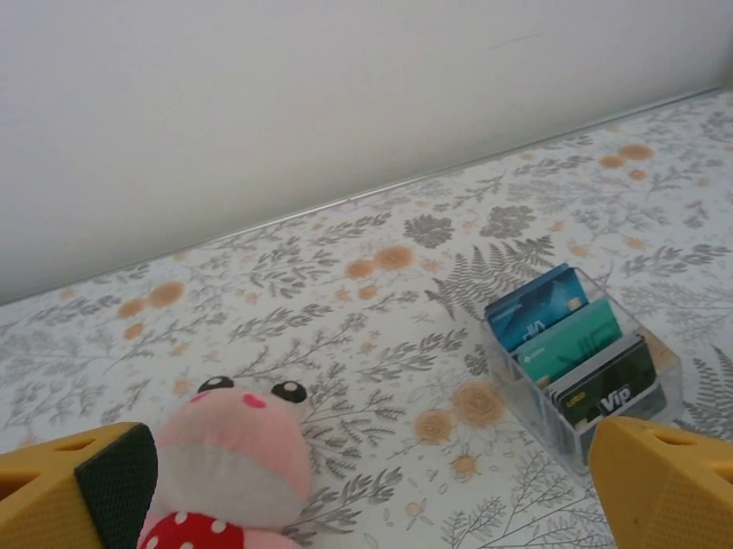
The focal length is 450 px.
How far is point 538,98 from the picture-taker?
0.65 metres

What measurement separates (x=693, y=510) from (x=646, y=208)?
52.6 cm

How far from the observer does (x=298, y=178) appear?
62.0 centimetres

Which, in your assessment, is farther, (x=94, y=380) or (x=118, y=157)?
(x=118, y=157)

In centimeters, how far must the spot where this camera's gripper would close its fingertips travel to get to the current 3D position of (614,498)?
4.8

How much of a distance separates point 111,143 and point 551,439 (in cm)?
54.4

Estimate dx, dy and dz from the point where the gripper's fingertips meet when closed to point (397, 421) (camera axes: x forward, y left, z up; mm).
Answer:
(271, -27, -84)

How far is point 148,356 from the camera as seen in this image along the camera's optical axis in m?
0.45

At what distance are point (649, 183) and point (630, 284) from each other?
0.589 ft

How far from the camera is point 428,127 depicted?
0.63 metres

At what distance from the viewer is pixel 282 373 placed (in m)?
0.41

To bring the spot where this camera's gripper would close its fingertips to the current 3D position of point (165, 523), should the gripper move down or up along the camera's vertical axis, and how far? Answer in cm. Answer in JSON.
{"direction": "down", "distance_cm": 11.6}

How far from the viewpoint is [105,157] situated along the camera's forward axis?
0.53 metres

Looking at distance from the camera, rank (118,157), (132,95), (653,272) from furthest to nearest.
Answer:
(118,157) > (132,95) > (653,272)

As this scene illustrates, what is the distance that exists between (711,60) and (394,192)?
1.841 ft

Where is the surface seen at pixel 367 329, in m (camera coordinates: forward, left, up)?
(0.437, -0.005, -0.053)

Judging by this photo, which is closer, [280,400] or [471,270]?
[280,400]

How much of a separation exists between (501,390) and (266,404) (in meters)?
0.18

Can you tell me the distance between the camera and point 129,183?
55.6cm

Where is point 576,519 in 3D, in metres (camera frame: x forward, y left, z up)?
(0.295, -0.142, -0.162)

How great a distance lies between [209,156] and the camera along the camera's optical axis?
563mm

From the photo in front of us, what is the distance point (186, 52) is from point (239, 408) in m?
0.39

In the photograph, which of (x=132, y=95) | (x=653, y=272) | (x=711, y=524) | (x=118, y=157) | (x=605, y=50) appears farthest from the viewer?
(x=605, y=50)

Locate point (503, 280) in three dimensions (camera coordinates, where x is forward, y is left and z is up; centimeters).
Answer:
(45.7, -14.4, -0.6)

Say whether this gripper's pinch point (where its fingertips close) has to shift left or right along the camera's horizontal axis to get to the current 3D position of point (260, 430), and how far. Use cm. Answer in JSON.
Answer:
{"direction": "left", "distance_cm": 6.7}

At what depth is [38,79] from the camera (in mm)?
459
